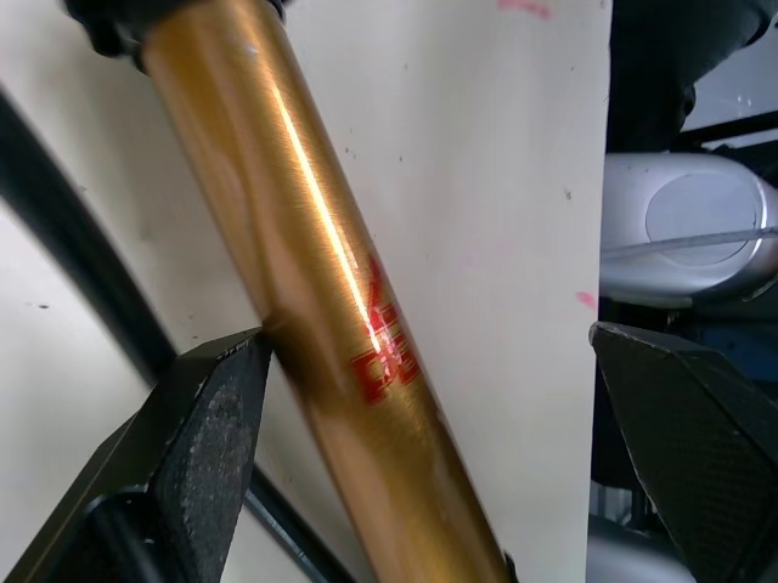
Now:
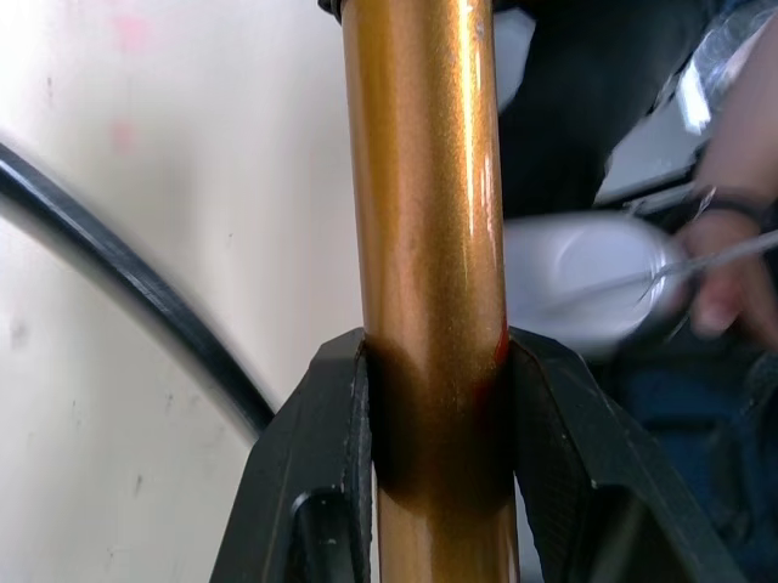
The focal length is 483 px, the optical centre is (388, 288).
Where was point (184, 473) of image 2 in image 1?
hidden
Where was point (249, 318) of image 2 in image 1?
[389, 219]
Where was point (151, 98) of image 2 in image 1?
out of view
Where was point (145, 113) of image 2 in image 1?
out of view
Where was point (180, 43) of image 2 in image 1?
out of view
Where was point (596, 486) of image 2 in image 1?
on the gripper
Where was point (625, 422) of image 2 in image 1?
on the gripper
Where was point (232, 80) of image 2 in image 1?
out of view
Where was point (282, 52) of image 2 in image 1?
out of view
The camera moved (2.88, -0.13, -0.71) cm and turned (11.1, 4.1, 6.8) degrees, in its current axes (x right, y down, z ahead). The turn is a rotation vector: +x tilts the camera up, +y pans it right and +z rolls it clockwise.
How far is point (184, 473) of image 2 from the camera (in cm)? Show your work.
Same point in image 1: hidden, so can't triangulate
Estimated depth: about 11.5 cm
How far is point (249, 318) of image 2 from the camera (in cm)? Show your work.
Same point in image 1: (389, 219)
Lens distortion: small
Corrected for the turn = (389, 219) rotated by (-11.1, -4.1, -6.8) degrees = (352, 315)
Disparity in x = 352 - 249 = 103 px
Pixels from centre = 352 - 388 = -36 px
Depth = (focal length * move right - pixels from centre * move ahead) / disparity = (483 * 2.88 - (-36) * (-0.71)) / 103 = (1391.04 - 25.56) / 103 = 1365.48 / 103 = 13.3 cm
